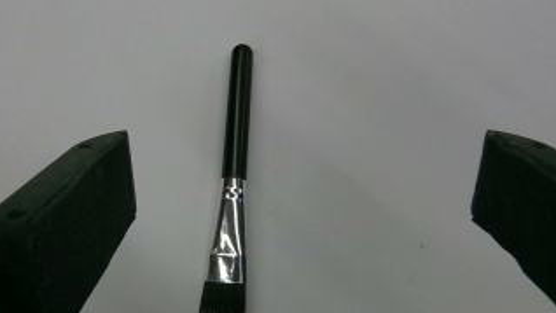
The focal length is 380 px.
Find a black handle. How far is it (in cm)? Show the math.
Position in the image: (242, 70)
Edges: (234, 175), (243, 45)
Size in the image = sqrt((243 - 234)^2 + (175 - 45)^2) = 130 px
Actual size: about 6.9 cm
Distance = focal length * actual size / size in the image = 380 * 6.9 / 130 = 20.2 cm
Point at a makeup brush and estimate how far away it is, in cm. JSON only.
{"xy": [222, 294], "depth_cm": 16.3}
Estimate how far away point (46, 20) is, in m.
0.205
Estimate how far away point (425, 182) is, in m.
0.195
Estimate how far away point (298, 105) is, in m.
0.203
